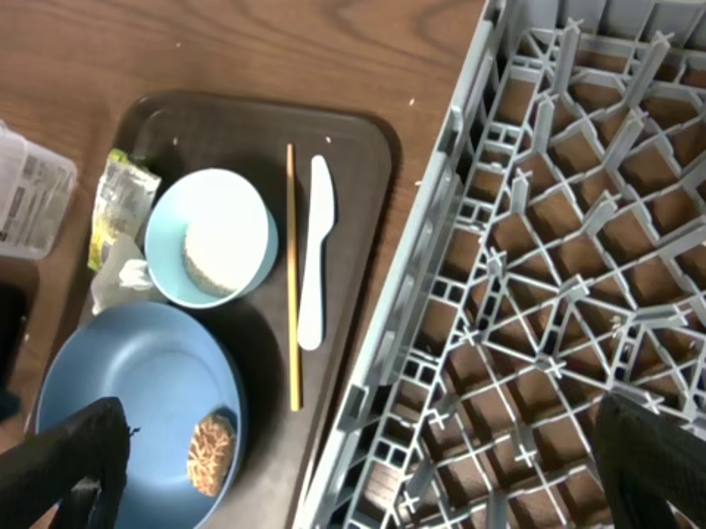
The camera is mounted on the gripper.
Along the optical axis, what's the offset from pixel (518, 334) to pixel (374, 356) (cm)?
Around -5.6 centimetres.
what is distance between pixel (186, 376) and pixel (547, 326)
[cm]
Around 31.5 centimetres.
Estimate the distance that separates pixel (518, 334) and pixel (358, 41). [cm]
Around 30.4 centimetres.
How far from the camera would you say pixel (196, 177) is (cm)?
Around 43.1 centimetres.
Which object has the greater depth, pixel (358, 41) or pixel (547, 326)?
Pixel (358, 41).
